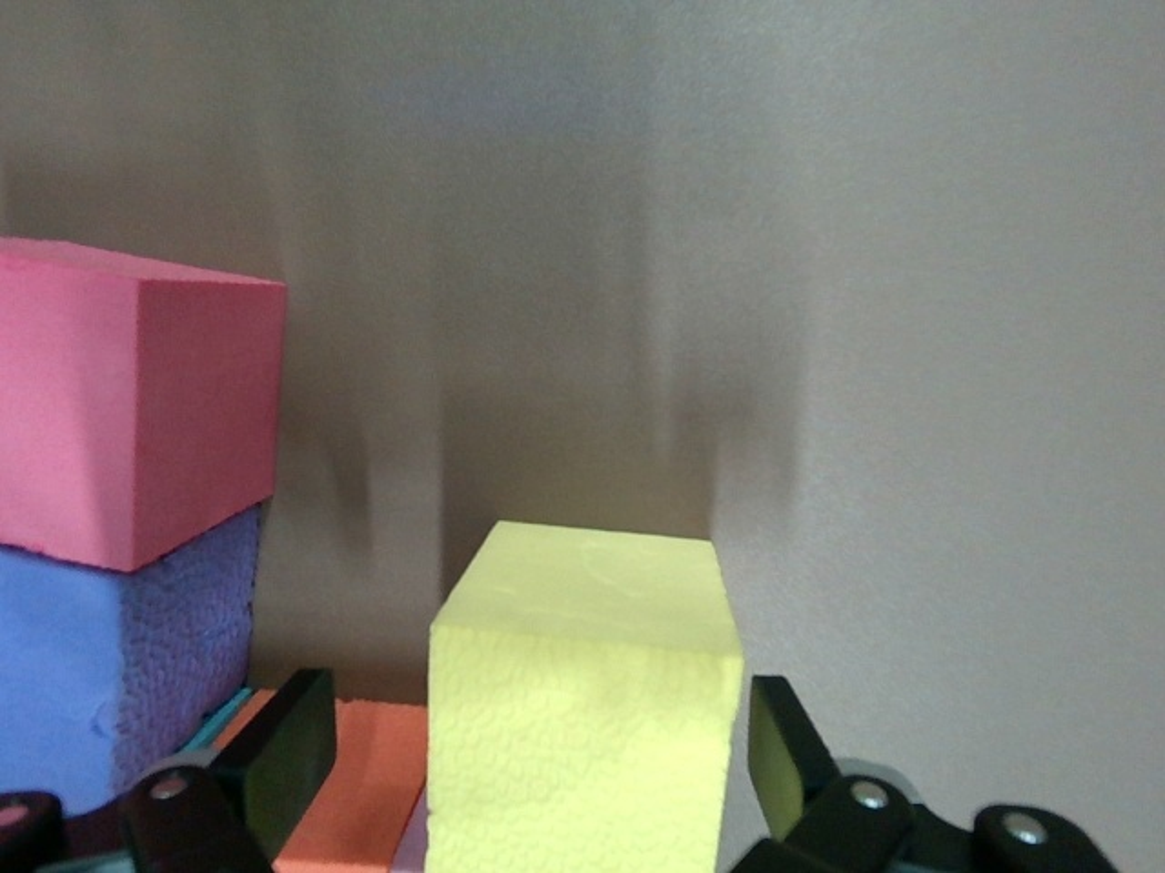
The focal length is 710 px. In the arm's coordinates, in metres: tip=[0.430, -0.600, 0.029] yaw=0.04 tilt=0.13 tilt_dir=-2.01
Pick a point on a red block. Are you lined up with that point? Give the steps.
Red block: pixel (139, 362)
Spot straight below the gripper: (543, 710)
Gap right in the image ≈ -0.074 m
Gap up in the image ≈ 0.083 m
Image right, in the arm's axes = (cos(yaw), sin(yaw)) = (cos(0.04), sin(0.04)) = (0.999, 0.040)
Image up, in the arm's axes = (-sin(yaw), cos(yaw)) = (-0.040, 0.999)
Move = gap right * image right + gap up * image up = -0.074 * (0.999, 0.040) + 0.083 * (-0.040, 0.999) = (-0.077, 0.080) m
Target = tip + move = (0.430, -0.600) + (-0.077, 0.080) = (0.353, -0.520) m
Length of the move = sqrt((-0.077)^2 + 0.080^2) = 0.111 m
Lined up (within 0.02 m)? 0.111 >= 0.02, so no
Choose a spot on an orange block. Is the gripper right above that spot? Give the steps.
Orange block: pixel (354, 822)
Spot straight below the gripper: (543, 710)
Gap right in the image ≈ -0.044 m
Gap up in the image ≈ -0.026 m
Image right, in the arm's axes = (cos(yaw), sin(yaw)) = (cos(0.04), sin(0.04)) = (0.999, 0.040)
Image up, in the arm's axes = (-sin(yaw), cos(yaw)) = (-0.040, 0.999)
Move = gap right * image right + gap up * image up = -0.044 * (0.999, 0.040) + (-0.026) * (-0.040, 0.999) = (-0.043, -0.028) m
Target = tip + move = (0.430, -0.600) + (-0.043, -0.028) = (0.387, -0.628) m
Length of the move = sqrt((-0.043)^2 + (-0.028)^2) = 0.051 m
Lined up (within 0.02 m)? 0.051 >= 0.02, so no
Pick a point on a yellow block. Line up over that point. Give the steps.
Yellow block: pixel (585, 646)
Spot straight below the gripper: (543, 710)
Gap right in the image ≈ 0.012 m
Gap up in the image ≈ 0.032 m
Image right, in the arm's axes = (cos(yaw), sin(yaw)) = (cos(0.04), sin(0.04)) = (0.999, 0.040)
Image up, in the arm's axes = (-sin(yaw), cos(yaw)) = (-0.040, 0.999)
Move = gap right * image right + gap up * image up = 0.012 * (0.999, 0.040) + 0.032 * (-0.040, 0.999) = (0.011, 0.032) m
Target = tip + move = (0.430, -0.600) + (0.011, 0.032) = (0.441, -0.568) m
Length of the move = sqrt(0.011^2 + 0.032^2) = 0.034 m
Lined up before the move (within 0.02 m)? 0.034 >= 0.02, so no
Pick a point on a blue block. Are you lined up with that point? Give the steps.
Blue block: pixel (115, 659)
Spot straight below the gripper: (543, 710)
Gap right in the image ≈ -0.087 m
Gap up in the image ≈ 0.022 m
Image right, in the arm's axes = (cos(yaw), sin(yaw)) = (cos(0.04), sin(0.04)) = (0.999, 0.040)
Image up, in the arm's axes = (-sin(yaw), cos(yaw)) = (-0.040, 0.999)
Move = gap right * image right + gap up * image up = -0.087 * (0.999, 0.040) + 0.022 * (-0.040, 0.999) = (-0.088, 0.018) m
Target = tip + move = (0.430, -0.600) + (-0.088, 0.018) = (0.342, -0.582) m
Length of the move = sqrt((-0.088)^2 + 0.018^2) = 0.090 m
Lined up (within 0.02 m)? 0.090 >= 0.02, so no
